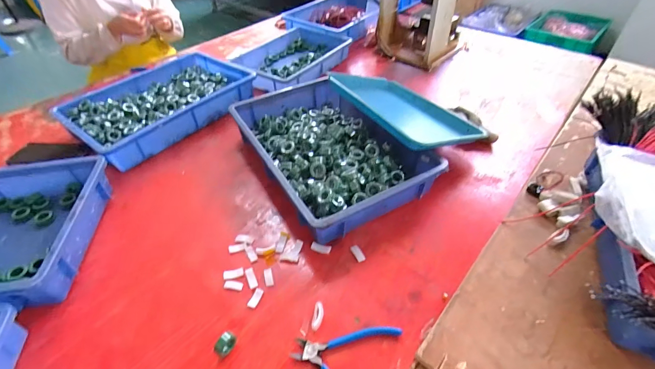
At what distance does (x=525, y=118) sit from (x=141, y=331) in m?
0.949

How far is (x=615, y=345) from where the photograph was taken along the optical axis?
0.425 meters

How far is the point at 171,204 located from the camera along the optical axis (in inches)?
25.15

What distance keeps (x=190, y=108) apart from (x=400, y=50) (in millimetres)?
763

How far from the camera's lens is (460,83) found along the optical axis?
39.62 inches

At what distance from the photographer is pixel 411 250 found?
1.810 ft

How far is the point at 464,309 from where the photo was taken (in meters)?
0.463

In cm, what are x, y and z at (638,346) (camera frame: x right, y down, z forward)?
(38.9, 20.3, 39.9)

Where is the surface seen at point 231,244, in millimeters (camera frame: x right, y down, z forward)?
(-169, 107, 565)

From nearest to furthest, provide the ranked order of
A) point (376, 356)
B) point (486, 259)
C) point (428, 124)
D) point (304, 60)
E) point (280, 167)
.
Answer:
point (376, 356) → point (486, 259) → point (280, 167) → point (428, 124) → point (304, 60)

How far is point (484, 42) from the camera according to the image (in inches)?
44.70

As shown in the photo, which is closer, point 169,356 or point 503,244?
point 169,356

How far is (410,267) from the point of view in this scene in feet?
1.732

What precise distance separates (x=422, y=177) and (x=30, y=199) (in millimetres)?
759

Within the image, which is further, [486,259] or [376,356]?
[486,259]

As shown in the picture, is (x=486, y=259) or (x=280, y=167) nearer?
(x=486, y=259)

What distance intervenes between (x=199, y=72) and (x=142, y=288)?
26.98 inches

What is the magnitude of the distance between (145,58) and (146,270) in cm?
105.2

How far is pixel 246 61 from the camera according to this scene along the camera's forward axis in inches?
40.74

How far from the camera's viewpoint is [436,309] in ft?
1.553

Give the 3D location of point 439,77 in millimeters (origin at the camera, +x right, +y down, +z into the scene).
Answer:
(367, -352, 1049)

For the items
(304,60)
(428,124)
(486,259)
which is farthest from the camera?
(304,60)

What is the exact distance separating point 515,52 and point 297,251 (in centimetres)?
105.8
